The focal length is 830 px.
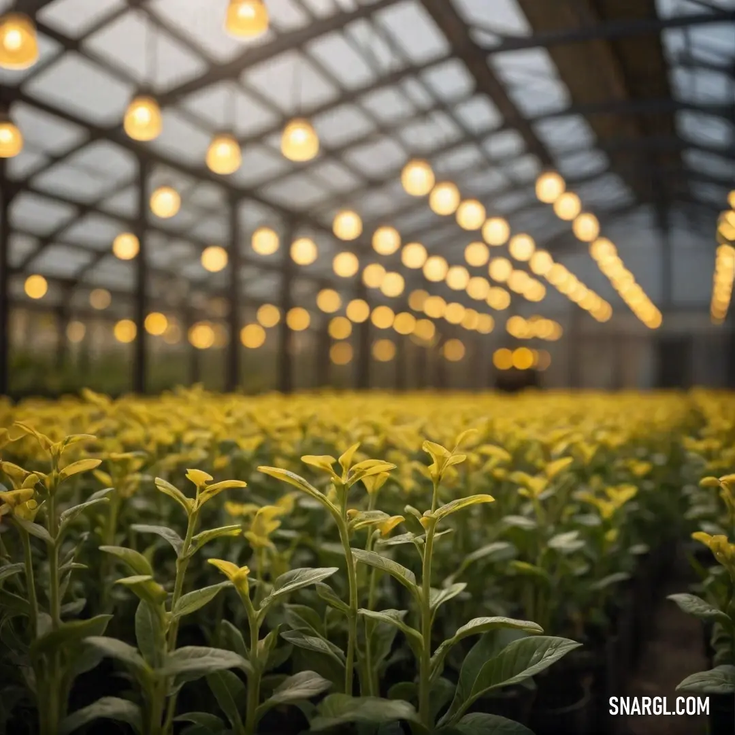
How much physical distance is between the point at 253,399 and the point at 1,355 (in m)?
4.69

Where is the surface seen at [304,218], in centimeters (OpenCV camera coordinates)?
(-113, -267, 1482)

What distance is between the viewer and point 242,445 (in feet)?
7.25

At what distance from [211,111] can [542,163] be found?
22.3 feet

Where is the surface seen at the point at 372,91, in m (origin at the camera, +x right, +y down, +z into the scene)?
(0.06, -3.50, 10.52)

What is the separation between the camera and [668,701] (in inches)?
108

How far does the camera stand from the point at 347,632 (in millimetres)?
1716

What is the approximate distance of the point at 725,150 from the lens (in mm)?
13859

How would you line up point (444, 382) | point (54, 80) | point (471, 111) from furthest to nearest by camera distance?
point (444, 382) > point (471, 111) > point (54, 80)

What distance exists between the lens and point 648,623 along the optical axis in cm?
438

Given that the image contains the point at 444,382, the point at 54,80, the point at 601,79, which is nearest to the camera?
the point at 54,80

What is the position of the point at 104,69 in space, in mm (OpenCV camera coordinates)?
(-2916, -3301, 9188)

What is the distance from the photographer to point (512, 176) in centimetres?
1820

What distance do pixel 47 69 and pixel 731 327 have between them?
25.5 meters

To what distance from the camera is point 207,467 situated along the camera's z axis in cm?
230

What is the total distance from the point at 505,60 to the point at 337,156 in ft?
9.79

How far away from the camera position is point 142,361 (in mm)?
9625

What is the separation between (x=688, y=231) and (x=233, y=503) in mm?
28338

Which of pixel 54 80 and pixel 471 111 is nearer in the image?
pixel 54 80

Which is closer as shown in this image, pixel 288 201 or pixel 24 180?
pixel 24 180

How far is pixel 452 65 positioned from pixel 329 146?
101 inches

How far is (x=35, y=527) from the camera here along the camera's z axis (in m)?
1.21

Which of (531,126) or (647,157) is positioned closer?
(531,126)
